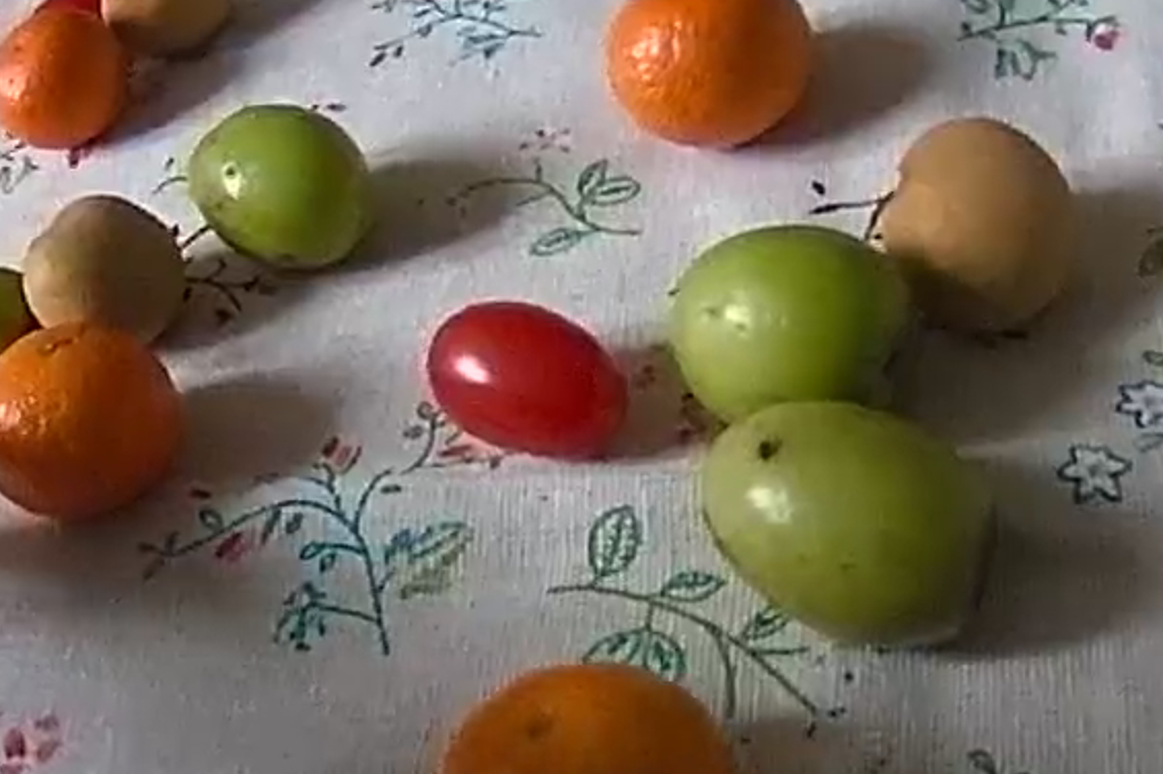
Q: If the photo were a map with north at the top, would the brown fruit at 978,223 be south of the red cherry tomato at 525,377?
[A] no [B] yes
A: [A] no
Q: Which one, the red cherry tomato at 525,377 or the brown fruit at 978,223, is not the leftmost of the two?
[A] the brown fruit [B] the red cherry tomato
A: [A] the brown fruit
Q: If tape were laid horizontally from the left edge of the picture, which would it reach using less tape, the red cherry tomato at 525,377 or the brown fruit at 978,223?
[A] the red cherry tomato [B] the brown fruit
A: [A] the red cherry tomato
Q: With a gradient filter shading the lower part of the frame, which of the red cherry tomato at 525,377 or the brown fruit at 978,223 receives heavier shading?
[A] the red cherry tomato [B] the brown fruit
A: [A] the red cherry tomato
